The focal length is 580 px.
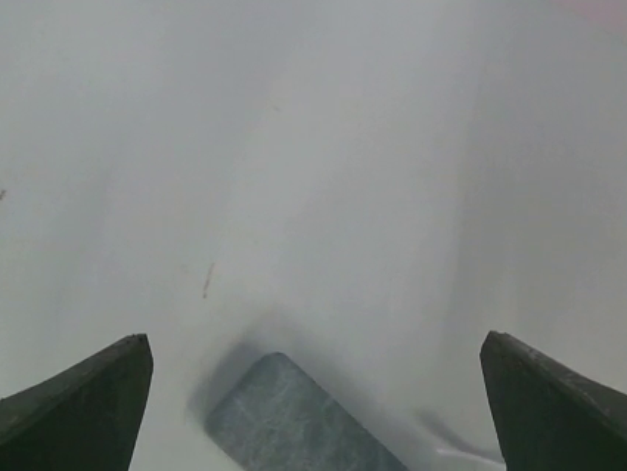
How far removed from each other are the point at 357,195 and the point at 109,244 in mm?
184

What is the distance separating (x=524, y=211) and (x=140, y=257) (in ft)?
1.05

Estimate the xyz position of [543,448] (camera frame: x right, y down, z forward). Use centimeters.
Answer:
(4.4, 4.1, 10.7)

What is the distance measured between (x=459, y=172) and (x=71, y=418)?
42.6cm

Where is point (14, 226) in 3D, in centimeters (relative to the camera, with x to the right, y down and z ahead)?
(-18.2, -0.5, 35.2)

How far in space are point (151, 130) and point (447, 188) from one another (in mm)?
237

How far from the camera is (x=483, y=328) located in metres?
0.45

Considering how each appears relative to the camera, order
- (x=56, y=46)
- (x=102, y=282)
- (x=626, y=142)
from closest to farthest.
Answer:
(x=102, y=282)
(x=56, y=46)
(x=626, y=142)

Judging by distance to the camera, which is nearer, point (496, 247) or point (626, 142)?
point (496, 247)

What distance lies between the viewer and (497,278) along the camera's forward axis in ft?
1.54

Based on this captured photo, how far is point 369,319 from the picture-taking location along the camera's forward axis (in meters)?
0.42

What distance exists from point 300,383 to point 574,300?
272 millimetres

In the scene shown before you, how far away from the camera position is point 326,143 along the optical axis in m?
0.45

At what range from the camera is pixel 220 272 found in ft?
1.28

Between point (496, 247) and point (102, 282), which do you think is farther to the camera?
point (496, 247)

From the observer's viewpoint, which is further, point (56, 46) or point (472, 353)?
point (472, 353)

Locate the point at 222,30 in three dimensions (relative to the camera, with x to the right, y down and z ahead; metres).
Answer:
(-0.069, -0.154, 0.444)

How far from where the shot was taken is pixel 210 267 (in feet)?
1.27

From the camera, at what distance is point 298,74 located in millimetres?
457

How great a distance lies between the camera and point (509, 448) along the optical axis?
0.13 metres

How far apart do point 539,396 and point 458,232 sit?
366 millimetres

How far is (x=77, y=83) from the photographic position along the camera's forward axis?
39.3 cm

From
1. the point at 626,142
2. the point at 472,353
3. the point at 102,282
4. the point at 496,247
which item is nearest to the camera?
the point at 102,282
